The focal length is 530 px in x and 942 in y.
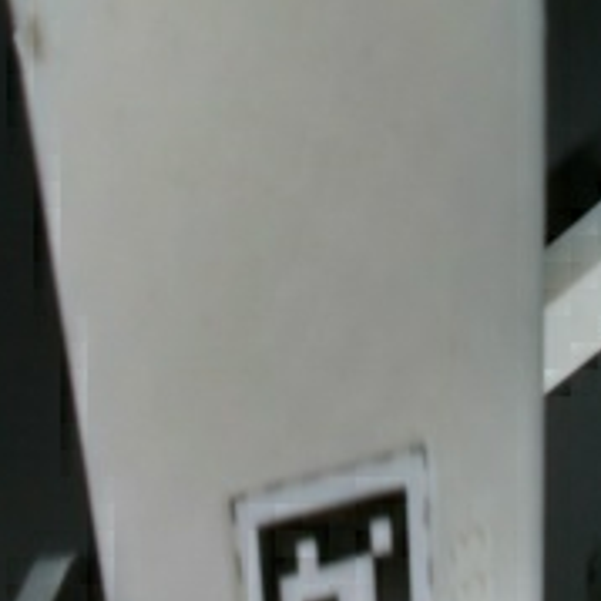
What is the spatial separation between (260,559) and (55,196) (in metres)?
0.036

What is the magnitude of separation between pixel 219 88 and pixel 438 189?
0.027 metres

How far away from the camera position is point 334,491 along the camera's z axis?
2.76 inches

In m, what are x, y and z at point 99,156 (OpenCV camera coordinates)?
(-0.023, -0.009, 0.063)

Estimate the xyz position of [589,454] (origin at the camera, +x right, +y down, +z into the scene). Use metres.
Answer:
(0.140, 0.042, 0.249)

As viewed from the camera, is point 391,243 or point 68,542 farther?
point 68,542

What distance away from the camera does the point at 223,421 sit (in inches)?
2.70

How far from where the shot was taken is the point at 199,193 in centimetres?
6.4

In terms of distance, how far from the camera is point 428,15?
2.36 inches

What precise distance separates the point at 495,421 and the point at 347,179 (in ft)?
0.088

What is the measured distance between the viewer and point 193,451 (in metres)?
0.069

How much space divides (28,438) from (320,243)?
228 millimetres

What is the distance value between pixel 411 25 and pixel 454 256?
0.055ft

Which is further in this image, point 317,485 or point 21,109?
point 21,109

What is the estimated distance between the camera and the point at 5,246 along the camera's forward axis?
0.771ft

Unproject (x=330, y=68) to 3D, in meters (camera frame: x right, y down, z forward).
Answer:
(0.003, -0.015, 0.061)

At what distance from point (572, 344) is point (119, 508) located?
0.191 metres

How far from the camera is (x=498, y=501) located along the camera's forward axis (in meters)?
0.070

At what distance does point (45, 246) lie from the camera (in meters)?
0.235

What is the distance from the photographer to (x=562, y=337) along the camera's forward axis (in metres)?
0.207
